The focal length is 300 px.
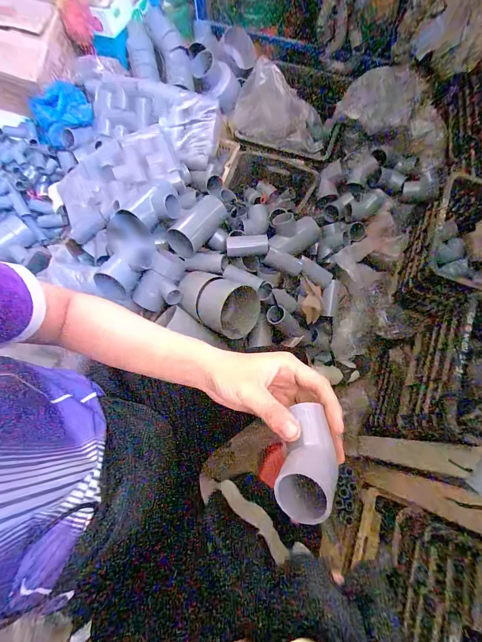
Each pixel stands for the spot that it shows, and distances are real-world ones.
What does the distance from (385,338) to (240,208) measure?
630 millimetres

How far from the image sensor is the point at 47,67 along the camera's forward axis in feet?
3.804

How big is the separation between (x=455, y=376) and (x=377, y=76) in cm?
109.9

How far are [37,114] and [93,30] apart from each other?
393mm

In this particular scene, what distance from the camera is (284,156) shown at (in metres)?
1.137

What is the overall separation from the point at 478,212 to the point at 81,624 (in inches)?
46.23

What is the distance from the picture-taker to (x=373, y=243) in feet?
3.395

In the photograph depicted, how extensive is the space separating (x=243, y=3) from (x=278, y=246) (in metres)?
1.068

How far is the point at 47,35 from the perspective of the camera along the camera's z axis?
1021mm

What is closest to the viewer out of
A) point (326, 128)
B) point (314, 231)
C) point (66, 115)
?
point (314, 231)

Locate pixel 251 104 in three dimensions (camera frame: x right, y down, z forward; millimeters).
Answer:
(39, -820, 1121)

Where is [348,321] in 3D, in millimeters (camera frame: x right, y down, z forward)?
(382, 3, 1048)

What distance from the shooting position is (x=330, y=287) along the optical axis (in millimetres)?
966

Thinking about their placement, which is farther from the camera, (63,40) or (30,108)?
(30,108)

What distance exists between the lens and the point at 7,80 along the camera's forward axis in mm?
1100

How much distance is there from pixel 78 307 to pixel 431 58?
139.4cm

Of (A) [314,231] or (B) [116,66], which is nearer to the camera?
(A) [314,231]

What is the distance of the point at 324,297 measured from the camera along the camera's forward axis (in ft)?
3.122

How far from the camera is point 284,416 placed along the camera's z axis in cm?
24.2

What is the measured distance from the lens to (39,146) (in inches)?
45.81

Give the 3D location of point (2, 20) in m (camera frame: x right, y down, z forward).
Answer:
(-0.876, -1.107, 1.089)

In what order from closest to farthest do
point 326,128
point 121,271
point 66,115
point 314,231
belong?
point 121,271 < point 314,231 < point 66,115 < point 326,128
